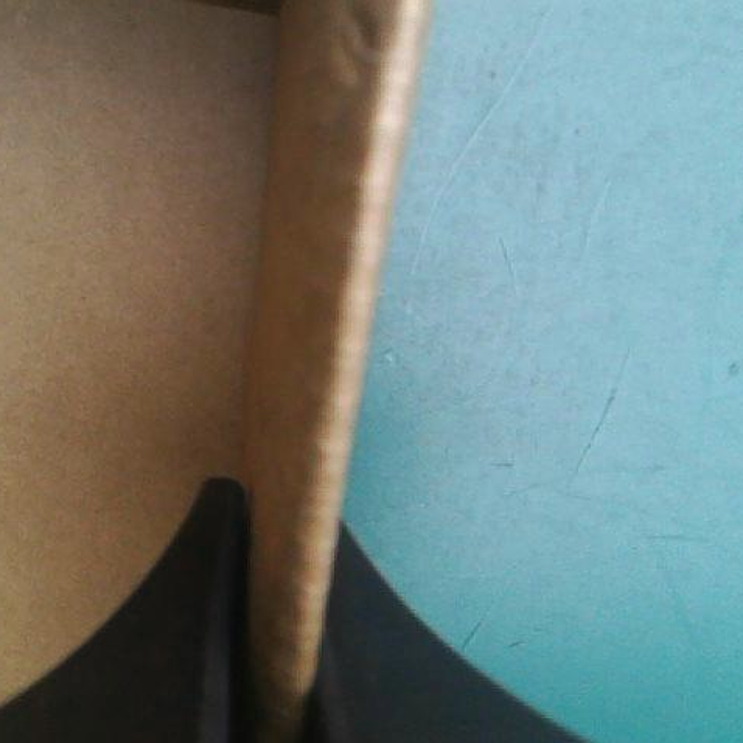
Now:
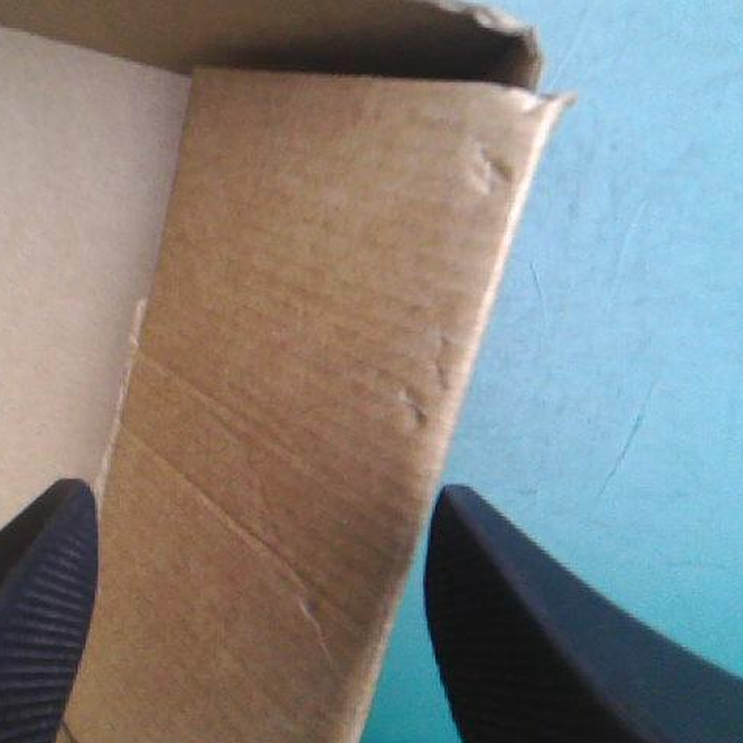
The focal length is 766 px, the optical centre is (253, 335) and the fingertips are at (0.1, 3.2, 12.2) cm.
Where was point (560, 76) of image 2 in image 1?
[524, 67]
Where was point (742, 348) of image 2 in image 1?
[712, 320]
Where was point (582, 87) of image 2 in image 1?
[545, 77]
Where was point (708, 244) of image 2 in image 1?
[672, 221]
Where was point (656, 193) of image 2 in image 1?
[620, 173]
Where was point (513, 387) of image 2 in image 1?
[487, 360]
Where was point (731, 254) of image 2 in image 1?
[695, 229]
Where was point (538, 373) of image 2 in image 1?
[511, 347]
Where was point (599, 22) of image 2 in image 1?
[558, 20]
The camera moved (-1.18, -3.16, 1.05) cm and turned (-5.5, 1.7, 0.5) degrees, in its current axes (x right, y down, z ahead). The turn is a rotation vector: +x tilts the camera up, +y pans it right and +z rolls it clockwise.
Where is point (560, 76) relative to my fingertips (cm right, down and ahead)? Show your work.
In image 1: (524, 67)
Lens distortion: small
Without the rotation = (524, 67) rotated by (5.5, -1.7, -0.5) degrees = (506, -18)
Shift in y = -18 - 76 = -94 px
Pixels from centre = -18 - 335 = -353 px
Depth = (focal length × move down - pixels from centre × move ahead) / shift = (766 × (-3.16) - (-353) × 1.05) / (-94) = (-2420.56 - (-370.65)) / (-94) = -2049.91 / (-94) = 21.8 cm
Right of the camera ≈ 8.6 cm
Down from the camera ≈ -7.3 cm
Offset = (right, down, depth) - fingertips = (8.6, -7.3, 21.8) - (0.1, 3.2, 12.2) = (8.5, -10.5, 9.6) cm
Would the fingertips close on that exact spot? no
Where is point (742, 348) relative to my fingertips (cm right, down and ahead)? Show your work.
In image 1: (712, 320)
Lens distortion: small
Without the rotation = (712, 320) rotated by (5.5, -1.7, -0.5) degrees = (684, 243)
Shift in y = 243 - 348 = -105 px
Pixels from centre = 243 - 335 = -92 px
Depth = (focal length × move down - pixels from centre × move ahead) / shift = (766 × (-3.16) - (-92) × 1.05) / (-105) = (-2420.56 - (-96.6)) / (-105) = -2323.96 / (-105) = 22.1 cm
Right of the camera ≈ 13.9 cm
Down from the camera ≈ 0.4 cm
Offset = (right, down, depth) - fingertips = (13.9, 0.4, 22.1) - (0.1, 3.2, 12.2) = (13.8, -2.8, 9.9) cm
Would the fingertips close on that exact spot? no
